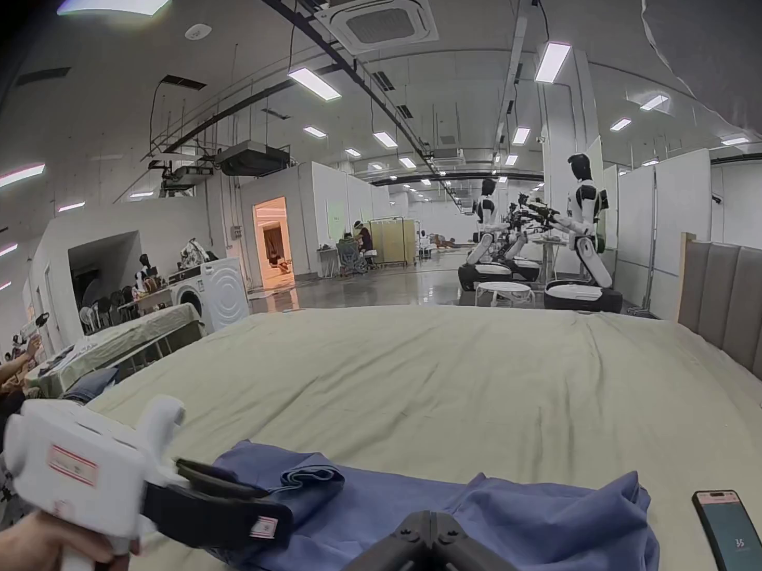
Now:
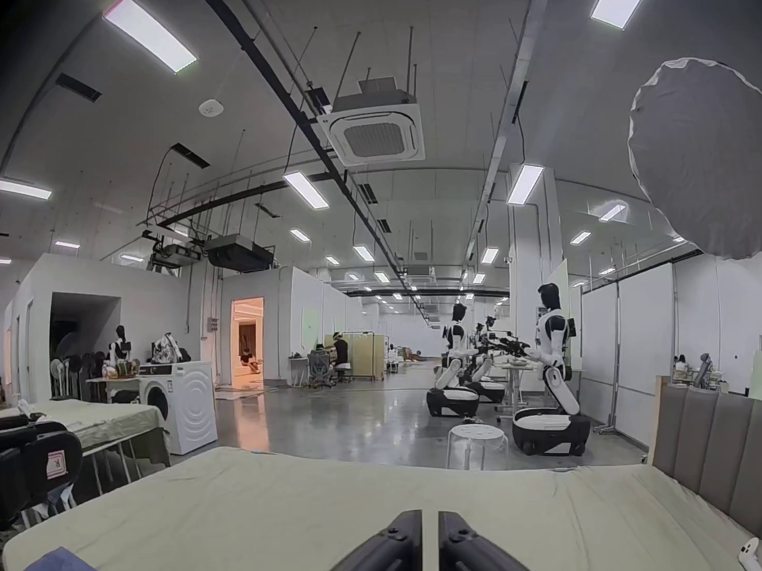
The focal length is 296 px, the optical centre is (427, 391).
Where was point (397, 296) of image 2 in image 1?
[425, 181]
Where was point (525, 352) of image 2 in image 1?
[555, 219]
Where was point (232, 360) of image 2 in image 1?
[261, 264]
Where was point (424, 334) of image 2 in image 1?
[457, 220]
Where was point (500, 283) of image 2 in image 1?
[534, 166]
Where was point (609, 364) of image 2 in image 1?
[646, 248]
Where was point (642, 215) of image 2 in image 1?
[685, 110]
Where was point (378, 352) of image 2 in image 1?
[409, 237]
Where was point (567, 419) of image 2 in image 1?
[598, 291]
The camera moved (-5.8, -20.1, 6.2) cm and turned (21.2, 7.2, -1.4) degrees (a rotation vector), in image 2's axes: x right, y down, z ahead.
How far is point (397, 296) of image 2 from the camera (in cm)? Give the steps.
Match in image 1: (425, 181)
Lens distortion: too large to triangulate
Estimated depth ~ 823.0 cm
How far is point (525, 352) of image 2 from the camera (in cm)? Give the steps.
Match in image 1: (555, 219)
Lens distortion: too large to triangulate
Estimated depth ~ 238.1 cm
